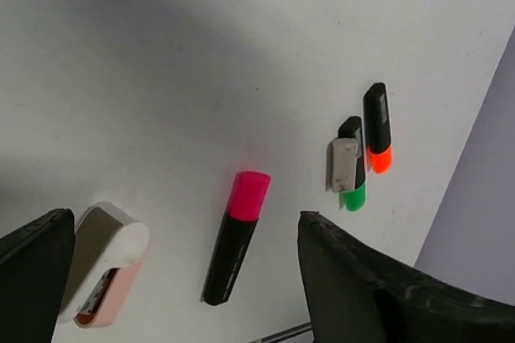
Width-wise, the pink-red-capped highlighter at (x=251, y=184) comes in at 2.3 centimetres.
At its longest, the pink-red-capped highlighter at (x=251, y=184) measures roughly 10.7 centimetres.
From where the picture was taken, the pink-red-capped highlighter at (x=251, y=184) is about 32.0 centimetres away.
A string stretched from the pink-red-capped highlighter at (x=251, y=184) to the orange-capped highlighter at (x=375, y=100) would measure 17.9 centimetres.
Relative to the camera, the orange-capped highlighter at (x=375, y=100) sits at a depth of 42.1 centimetres.
